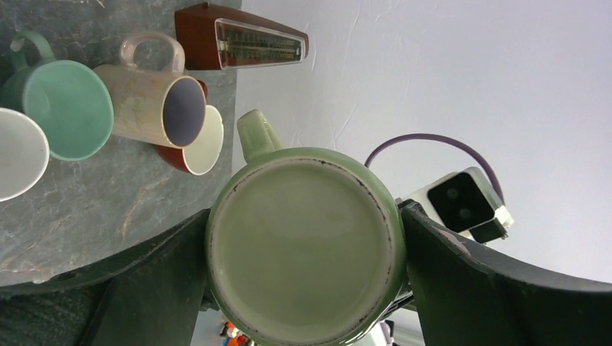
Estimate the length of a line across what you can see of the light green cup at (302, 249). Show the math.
Actual size ≈ 7.6 cm
Edges: (214, 205), (395, 296)
Size in the image = √((395 - 214)² + (296 - 205)²) = 203 px
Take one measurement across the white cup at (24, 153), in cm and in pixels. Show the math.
Actual size ≈ 6.0 cm
Edges: (24, 114), (24, 192)
Size in the image = 192 - 114 = 78 px
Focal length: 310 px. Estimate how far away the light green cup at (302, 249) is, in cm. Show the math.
Depth = focal length · actual size / size in the image = 310 · 7.6 / 203 = 11.6 cm
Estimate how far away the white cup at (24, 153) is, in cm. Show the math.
Depth = focal length · actual size / size in the image = 310 · 6.0 / 78 = 23.8 cm
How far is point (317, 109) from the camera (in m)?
0.725
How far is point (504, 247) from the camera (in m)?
0.714
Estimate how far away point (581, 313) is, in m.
0.050
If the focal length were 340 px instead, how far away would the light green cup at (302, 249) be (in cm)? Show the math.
Depth = focal length · actual size / size in the image = 340 · 7.6 / 203 = 12.7 cm
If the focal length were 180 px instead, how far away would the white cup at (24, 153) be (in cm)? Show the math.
Depth = focal length · actual size / size in the image = 180 · 6.0 / 78 = 13.8 cm
